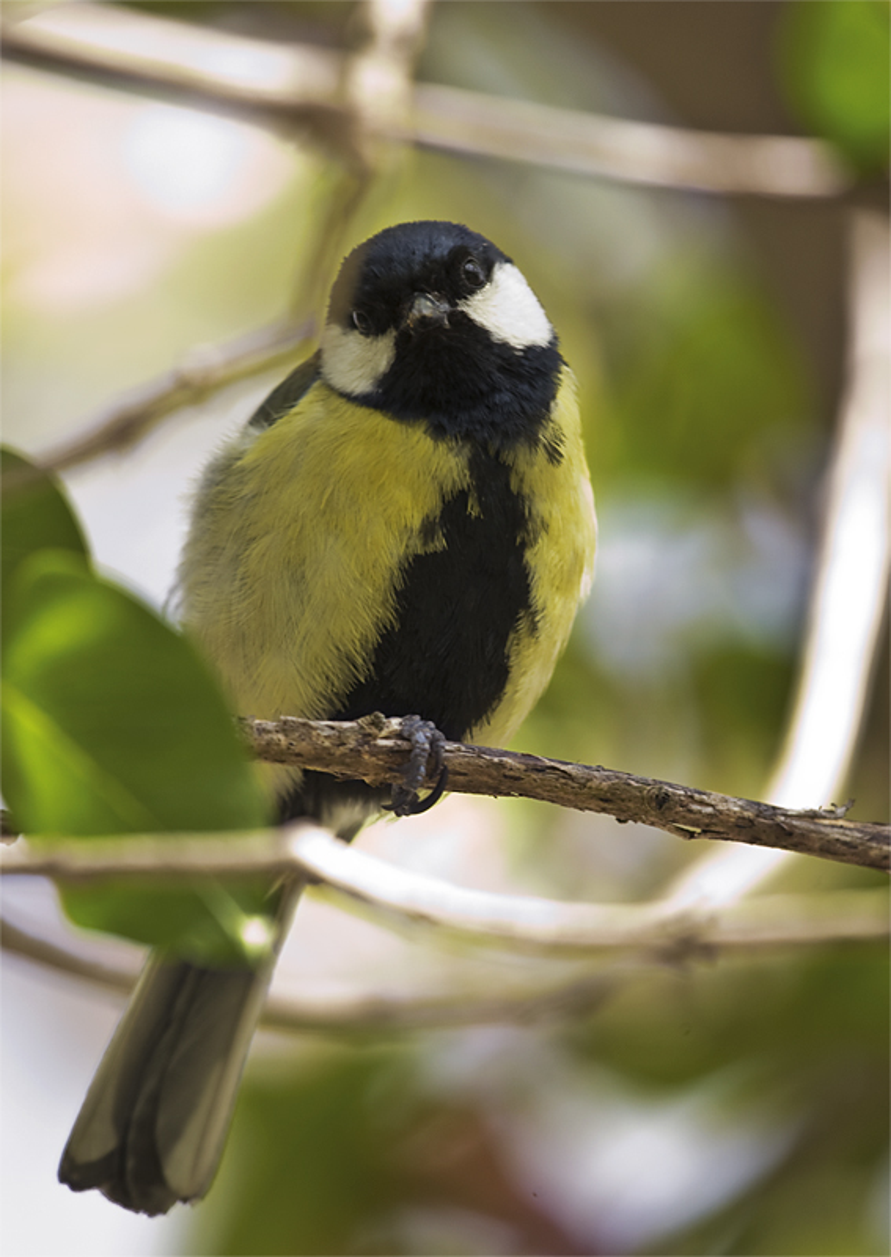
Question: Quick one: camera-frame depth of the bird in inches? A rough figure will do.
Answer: 9 in.

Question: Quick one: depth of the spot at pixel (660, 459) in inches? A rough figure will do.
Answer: 12 in.

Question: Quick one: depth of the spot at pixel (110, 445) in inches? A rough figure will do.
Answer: 9 in.

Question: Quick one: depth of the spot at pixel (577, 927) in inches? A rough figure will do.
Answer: 9 in.

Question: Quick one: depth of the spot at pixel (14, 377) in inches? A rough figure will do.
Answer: 12 in.

